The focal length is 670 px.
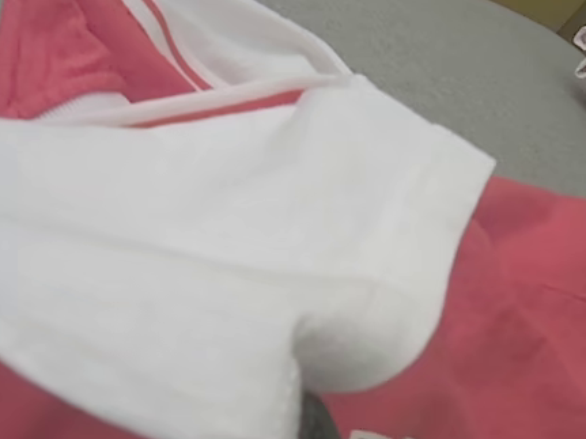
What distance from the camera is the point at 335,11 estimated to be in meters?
0.378

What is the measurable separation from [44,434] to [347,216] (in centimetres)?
7.3

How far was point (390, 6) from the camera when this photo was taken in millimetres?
436

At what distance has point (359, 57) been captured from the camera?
34.7 cm

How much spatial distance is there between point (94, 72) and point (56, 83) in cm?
1.1

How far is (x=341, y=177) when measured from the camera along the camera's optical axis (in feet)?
0.469

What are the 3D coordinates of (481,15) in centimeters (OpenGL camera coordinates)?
(14.2, 15.1, -54.2)

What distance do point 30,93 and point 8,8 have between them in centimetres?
2.4

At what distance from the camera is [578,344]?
267 millimetres

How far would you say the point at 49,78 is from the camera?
6.88 inches

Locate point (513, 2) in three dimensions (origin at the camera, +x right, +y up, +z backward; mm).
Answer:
(258, 251, -847)

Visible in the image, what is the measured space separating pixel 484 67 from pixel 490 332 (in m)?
0.276

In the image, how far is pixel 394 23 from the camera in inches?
16.34

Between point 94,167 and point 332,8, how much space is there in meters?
0.280

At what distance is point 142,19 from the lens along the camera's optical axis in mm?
196

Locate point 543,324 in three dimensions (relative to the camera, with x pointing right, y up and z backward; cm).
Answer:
(9.9, -4.1, -26.2)

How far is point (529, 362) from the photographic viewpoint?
8.81 inches
